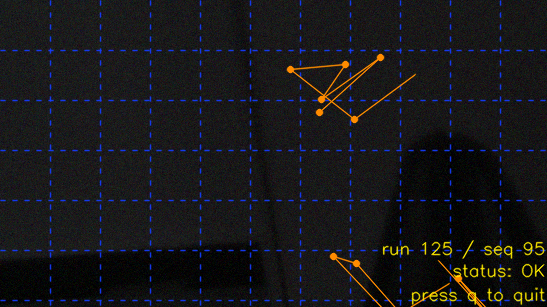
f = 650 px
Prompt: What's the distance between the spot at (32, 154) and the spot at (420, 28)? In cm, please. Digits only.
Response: 47.6

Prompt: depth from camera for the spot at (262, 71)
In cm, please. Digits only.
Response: 35.7

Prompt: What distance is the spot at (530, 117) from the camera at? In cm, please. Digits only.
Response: 36.5

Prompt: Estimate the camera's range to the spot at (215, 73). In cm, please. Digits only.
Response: 62.4

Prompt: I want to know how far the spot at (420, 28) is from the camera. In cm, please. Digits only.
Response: 33.8

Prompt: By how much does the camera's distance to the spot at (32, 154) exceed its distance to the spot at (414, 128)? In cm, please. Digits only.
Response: 31.7

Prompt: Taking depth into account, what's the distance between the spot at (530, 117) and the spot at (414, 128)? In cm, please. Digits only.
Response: 7.0

